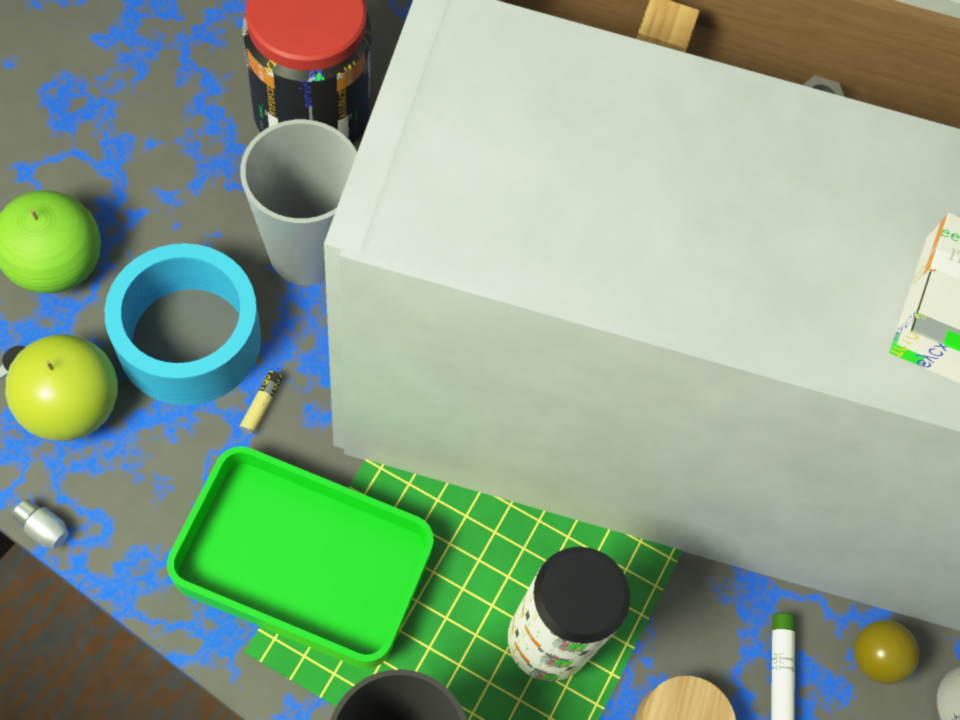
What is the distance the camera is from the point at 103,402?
0.800 m

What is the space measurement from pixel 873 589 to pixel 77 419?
0.512m

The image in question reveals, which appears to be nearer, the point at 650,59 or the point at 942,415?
the point at 942,415

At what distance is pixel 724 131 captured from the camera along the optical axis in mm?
633

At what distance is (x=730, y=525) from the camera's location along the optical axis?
772 mm

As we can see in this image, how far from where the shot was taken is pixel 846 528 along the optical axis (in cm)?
72.5

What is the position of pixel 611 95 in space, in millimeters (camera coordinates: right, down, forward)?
(66, -132, 635)

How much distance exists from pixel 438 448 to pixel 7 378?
0.274 meters

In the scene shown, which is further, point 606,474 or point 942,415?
point 606,474

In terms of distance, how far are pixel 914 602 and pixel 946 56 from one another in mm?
338

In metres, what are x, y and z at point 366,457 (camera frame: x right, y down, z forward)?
(-0.075, 0.064, 0.839)

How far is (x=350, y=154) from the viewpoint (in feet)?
2.670

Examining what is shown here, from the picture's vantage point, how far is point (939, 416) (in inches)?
22.91

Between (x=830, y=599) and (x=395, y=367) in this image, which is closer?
(x=395, y=367)

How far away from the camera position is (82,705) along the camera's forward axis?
1625 millimetres

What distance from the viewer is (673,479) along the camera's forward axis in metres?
0.728

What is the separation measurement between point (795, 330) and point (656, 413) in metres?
0.091

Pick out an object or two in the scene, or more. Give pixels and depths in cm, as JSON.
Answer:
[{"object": "plug", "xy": [40, 524], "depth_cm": 78.9}, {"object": "cup", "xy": [297, 188], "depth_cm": 87.3}]
